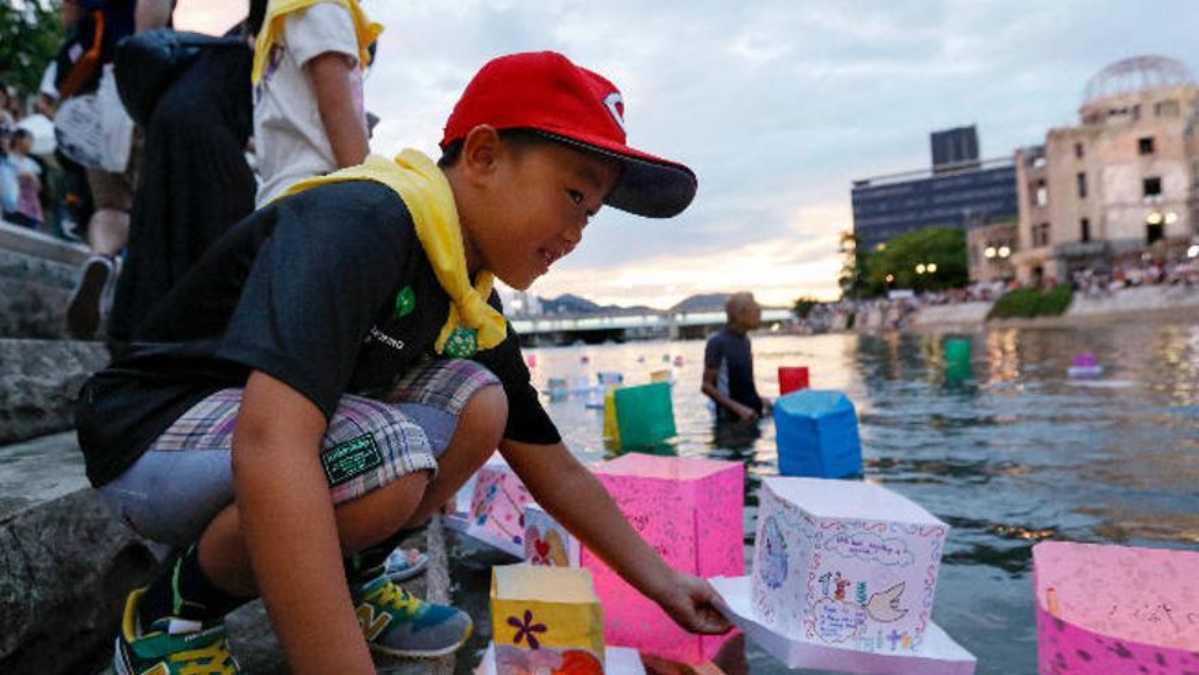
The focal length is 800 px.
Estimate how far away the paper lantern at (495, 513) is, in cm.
249.6
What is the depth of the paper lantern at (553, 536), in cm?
206.2
